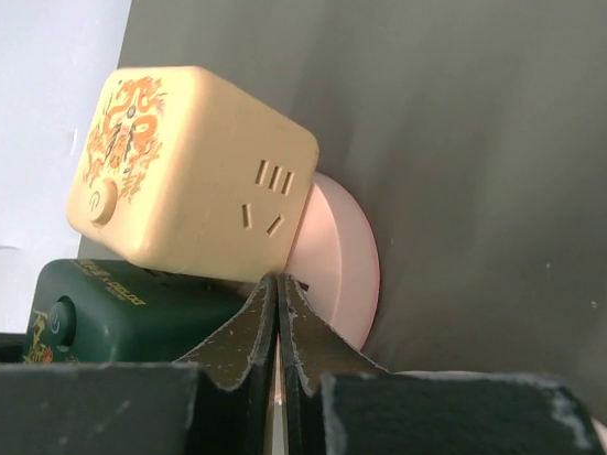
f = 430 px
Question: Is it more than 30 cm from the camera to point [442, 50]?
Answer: No.

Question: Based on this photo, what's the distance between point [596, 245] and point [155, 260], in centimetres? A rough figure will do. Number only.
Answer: 12

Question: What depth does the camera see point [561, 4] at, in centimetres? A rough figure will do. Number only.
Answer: 13

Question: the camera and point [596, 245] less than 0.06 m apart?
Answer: No.

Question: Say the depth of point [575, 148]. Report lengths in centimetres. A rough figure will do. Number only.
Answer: 12

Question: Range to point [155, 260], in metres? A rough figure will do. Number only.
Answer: 0.12

